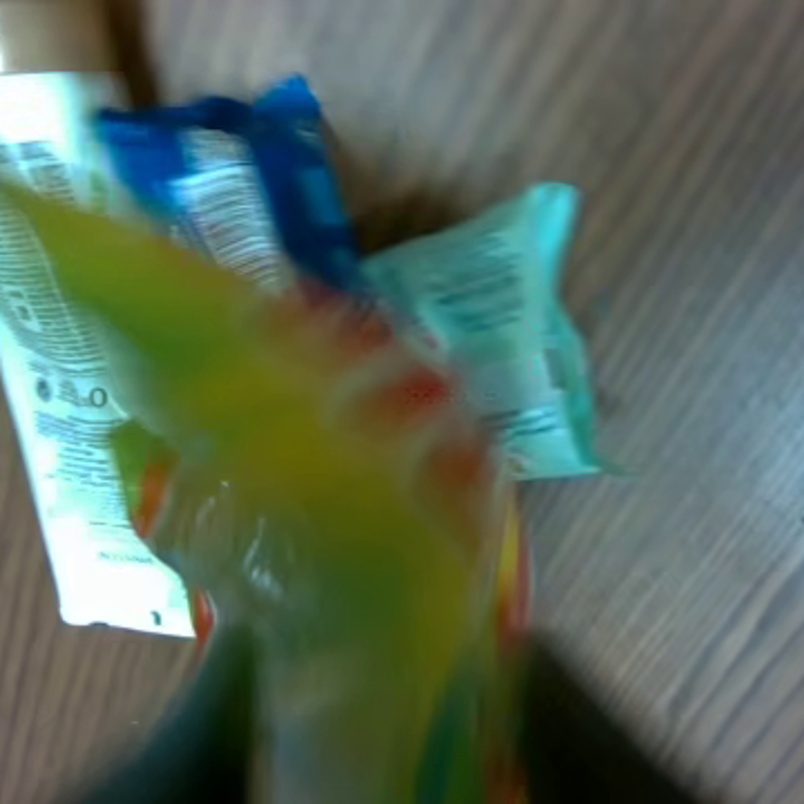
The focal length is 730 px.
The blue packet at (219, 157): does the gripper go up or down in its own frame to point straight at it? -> Up.
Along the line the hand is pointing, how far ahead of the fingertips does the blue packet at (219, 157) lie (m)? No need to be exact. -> 0.11 m.
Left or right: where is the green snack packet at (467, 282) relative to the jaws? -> Right.
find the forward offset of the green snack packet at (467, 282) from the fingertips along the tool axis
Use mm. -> 107 mm.
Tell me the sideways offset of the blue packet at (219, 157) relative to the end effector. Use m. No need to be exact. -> 0.04 m left.
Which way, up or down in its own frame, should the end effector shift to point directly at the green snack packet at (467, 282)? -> Up.
